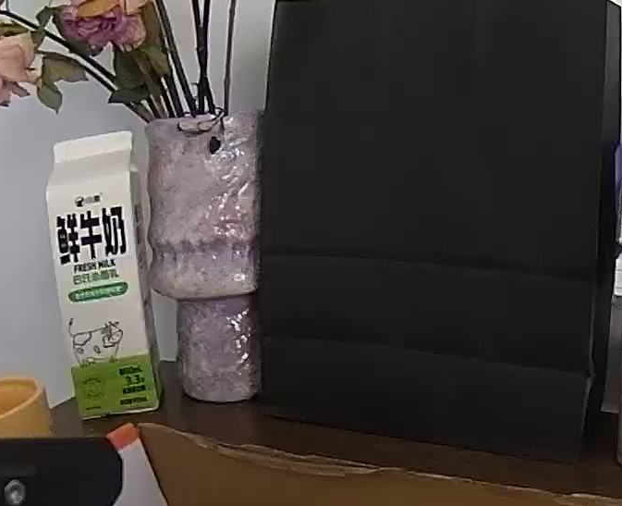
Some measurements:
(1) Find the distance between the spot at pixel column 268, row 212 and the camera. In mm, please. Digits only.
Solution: 522
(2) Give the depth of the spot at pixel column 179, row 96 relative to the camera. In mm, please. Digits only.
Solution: 550
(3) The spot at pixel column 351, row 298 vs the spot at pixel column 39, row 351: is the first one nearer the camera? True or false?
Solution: True
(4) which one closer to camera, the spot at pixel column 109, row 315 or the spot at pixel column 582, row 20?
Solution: spot at pixel column 582, row 20
